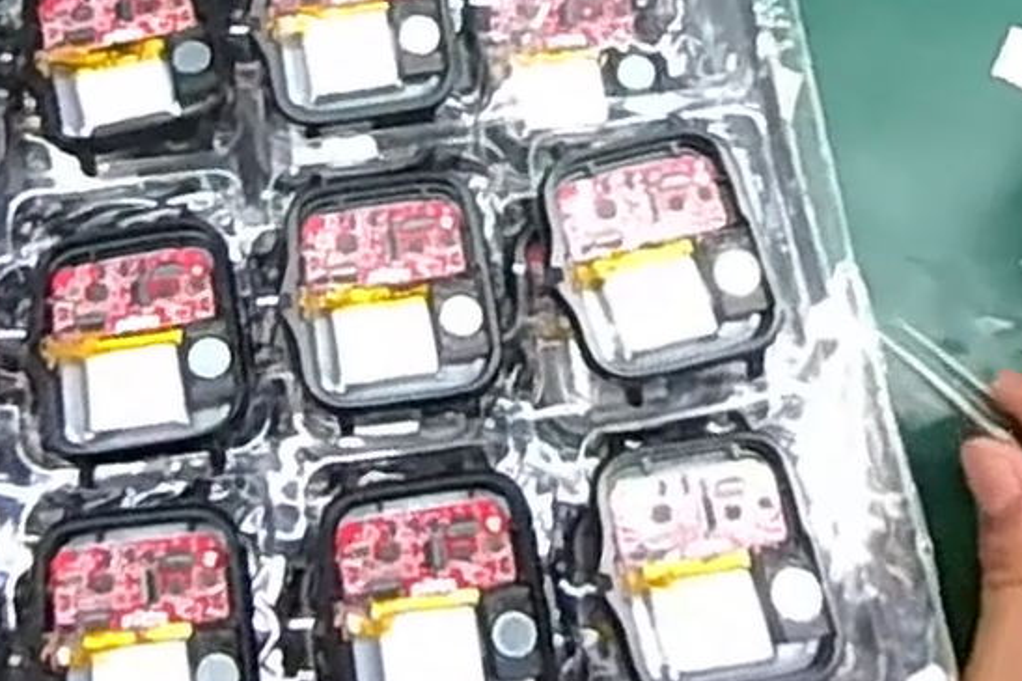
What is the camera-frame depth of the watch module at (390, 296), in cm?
25.0
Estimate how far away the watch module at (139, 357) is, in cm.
24.7
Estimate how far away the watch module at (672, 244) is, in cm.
24.7
